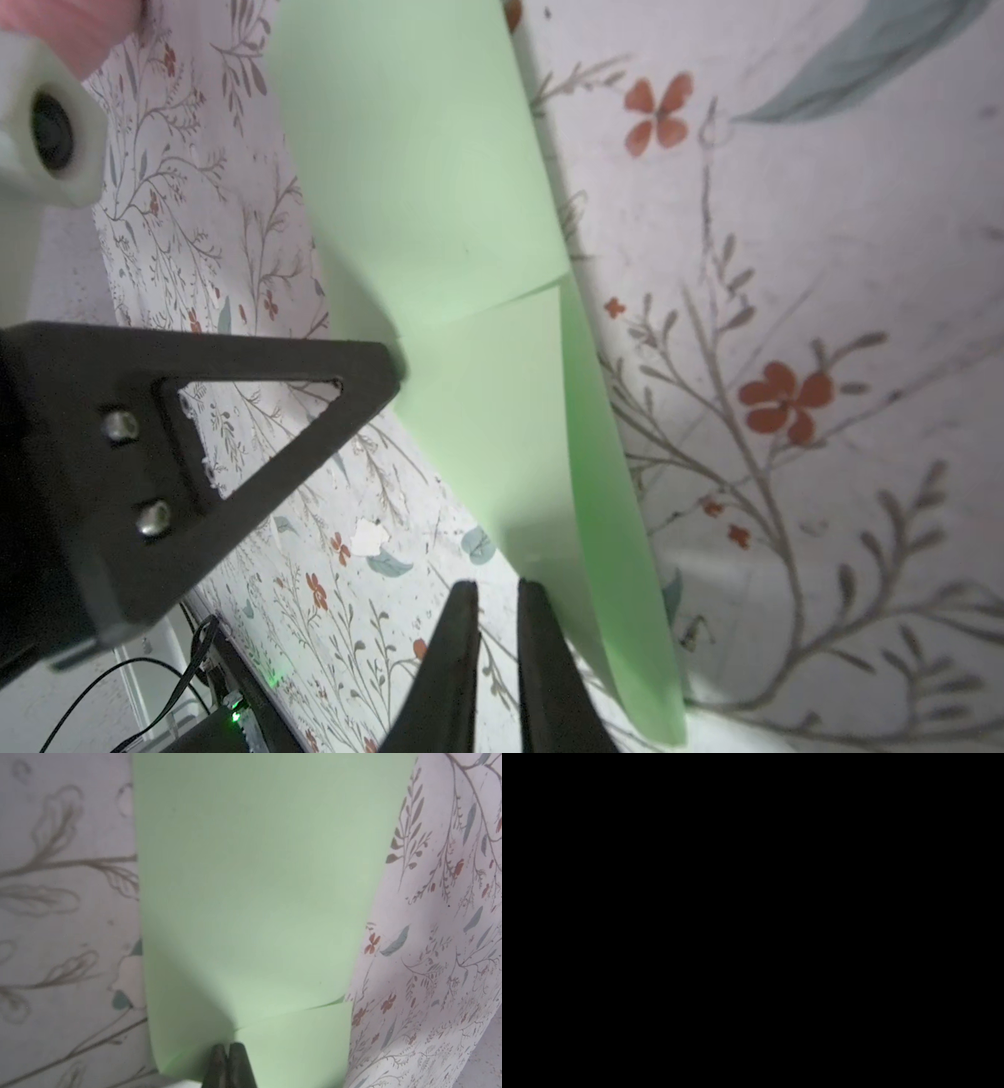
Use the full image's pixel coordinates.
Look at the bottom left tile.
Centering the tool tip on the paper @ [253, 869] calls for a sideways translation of 8 millimetres right.
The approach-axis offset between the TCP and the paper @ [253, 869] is 12 millimetres.
